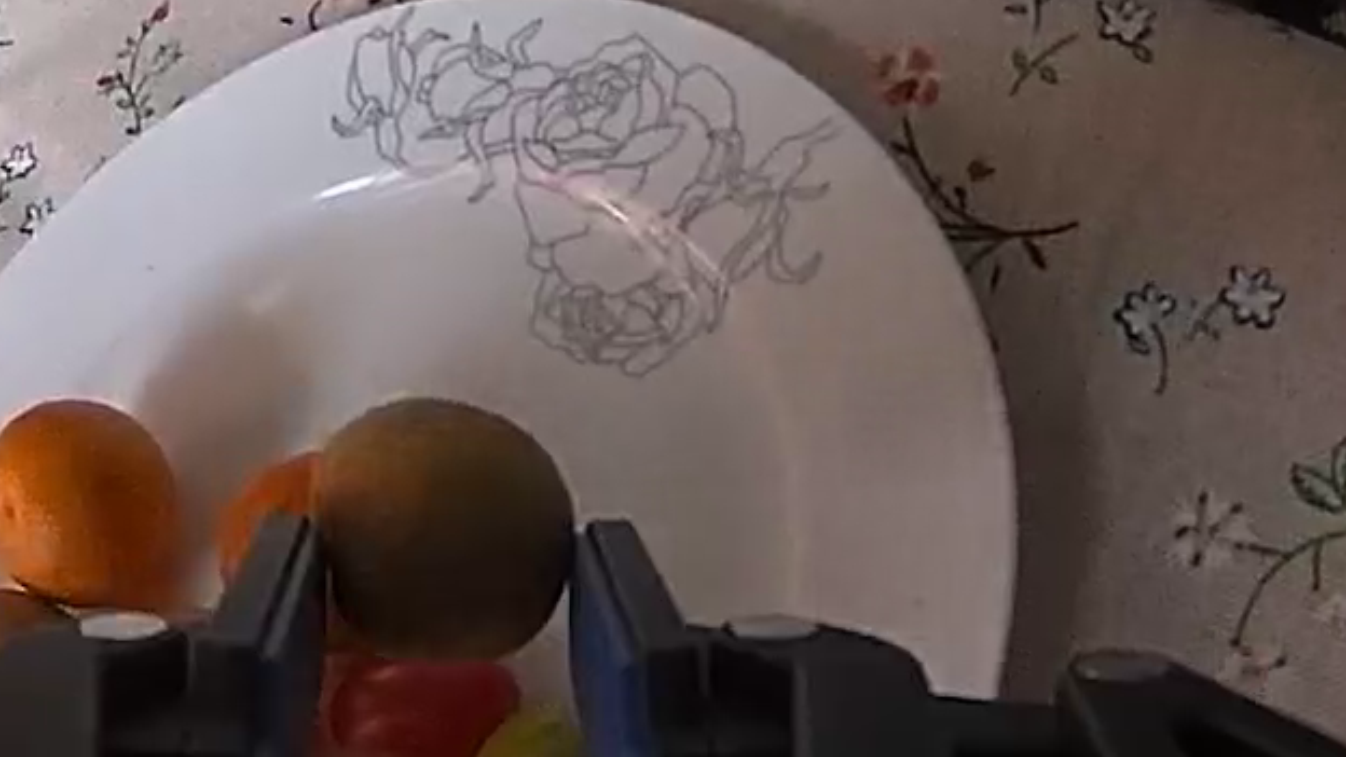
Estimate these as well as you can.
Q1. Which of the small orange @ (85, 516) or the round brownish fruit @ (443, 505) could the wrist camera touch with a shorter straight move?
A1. The round brownish fruit.

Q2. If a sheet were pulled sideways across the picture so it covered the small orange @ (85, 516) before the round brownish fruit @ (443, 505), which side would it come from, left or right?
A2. Left.

